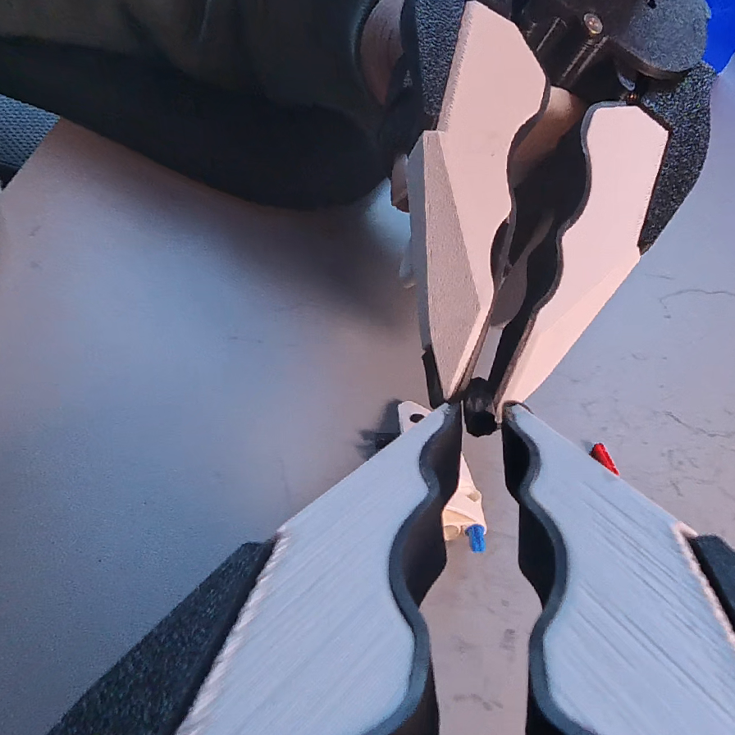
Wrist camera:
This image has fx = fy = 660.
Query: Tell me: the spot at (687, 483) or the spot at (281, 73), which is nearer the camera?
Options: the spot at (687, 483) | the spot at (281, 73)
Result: the spot at (687, 483)
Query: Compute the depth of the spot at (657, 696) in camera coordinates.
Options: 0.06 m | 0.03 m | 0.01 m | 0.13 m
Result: 0.06 m
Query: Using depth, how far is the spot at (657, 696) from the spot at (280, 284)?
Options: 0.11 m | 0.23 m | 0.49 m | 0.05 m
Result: 0.23 m
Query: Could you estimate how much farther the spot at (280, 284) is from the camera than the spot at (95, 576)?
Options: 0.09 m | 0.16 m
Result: 0.09 m
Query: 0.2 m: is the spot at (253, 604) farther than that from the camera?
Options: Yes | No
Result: No
